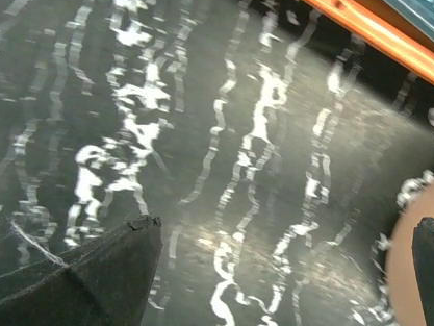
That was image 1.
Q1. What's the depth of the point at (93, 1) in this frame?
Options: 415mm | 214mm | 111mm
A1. 415mm

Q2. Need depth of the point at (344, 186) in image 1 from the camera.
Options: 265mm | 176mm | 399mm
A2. 399mm

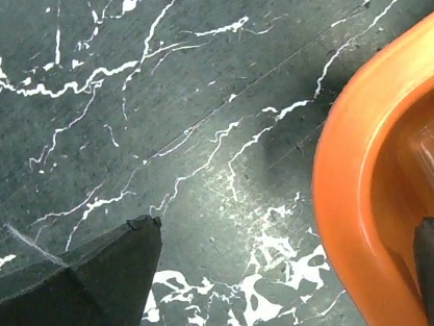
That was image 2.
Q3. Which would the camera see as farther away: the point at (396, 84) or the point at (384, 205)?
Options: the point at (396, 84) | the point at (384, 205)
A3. the point at (384, 205)

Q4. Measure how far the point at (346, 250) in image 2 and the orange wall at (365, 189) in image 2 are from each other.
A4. 19mm

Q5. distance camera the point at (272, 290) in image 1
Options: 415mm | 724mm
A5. 415mm

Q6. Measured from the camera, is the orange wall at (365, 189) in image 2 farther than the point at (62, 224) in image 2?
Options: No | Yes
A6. No

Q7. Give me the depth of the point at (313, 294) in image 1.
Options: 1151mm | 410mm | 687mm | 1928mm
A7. 410mm

